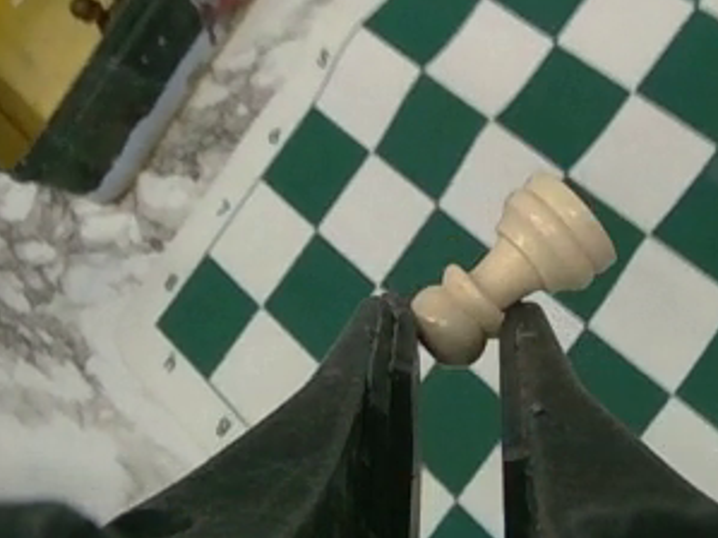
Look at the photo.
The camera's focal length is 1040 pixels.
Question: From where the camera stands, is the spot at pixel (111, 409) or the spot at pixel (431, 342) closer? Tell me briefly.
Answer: the spot at pixel (431, 342)

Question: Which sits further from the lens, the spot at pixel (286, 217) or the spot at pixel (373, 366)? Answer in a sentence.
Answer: I think the spot at pixel (286, 217).

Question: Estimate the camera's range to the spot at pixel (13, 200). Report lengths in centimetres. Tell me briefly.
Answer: Around 50.4 cm.

